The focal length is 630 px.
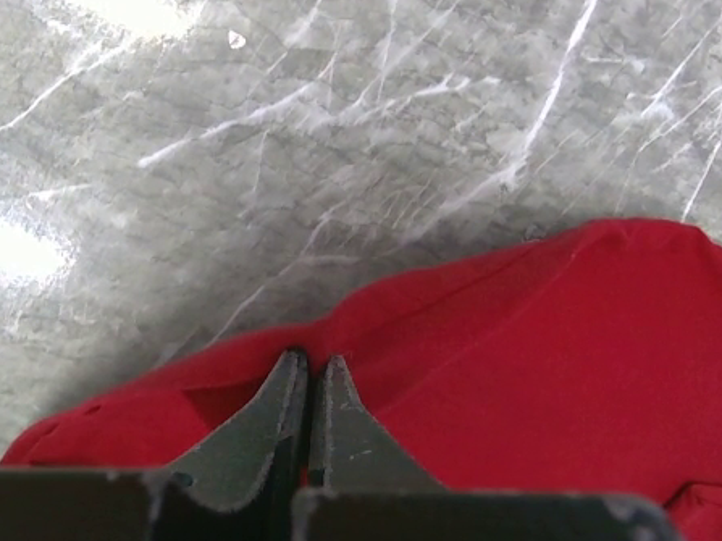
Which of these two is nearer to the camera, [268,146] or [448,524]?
[448,524]

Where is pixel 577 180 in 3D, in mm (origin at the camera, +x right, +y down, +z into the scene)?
(112, -46, 331)

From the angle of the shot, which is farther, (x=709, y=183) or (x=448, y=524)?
(x=709, y=183)

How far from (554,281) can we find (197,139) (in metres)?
0.192

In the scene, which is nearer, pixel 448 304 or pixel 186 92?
pixel 186 92

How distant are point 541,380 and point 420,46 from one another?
0.624 feet

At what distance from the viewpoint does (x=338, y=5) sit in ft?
0.896

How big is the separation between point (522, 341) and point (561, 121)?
11.5cm

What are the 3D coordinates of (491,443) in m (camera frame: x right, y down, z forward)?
(0.075, 0.099, 0.359)

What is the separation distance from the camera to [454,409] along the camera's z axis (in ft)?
1.124

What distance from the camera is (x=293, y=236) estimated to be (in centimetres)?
29.8

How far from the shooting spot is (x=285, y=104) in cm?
27.9

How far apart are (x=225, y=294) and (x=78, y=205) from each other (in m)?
0.075

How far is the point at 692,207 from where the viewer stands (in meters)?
0.355

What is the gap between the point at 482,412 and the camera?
0.349 meters

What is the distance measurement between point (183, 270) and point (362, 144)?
0.330 feet

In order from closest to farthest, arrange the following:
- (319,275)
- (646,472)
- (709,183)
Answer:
(319,275) < (709,183) < (646,472)

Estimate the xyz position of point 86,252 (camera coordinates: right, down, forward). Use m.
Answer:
(-0.121, -0.008, 0.274)

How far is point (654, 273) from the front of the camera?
0.350 meters

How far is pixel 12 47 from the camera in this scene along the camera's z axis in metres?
0.244

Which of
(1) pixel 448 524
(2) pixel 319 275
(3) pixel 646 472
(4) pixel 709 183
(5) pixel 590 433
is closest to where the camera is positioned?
(1) pixel 448 524

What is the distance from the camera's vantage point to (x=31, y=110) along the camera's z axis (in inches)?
9.93

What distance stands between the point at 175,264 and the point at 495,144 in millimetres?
163
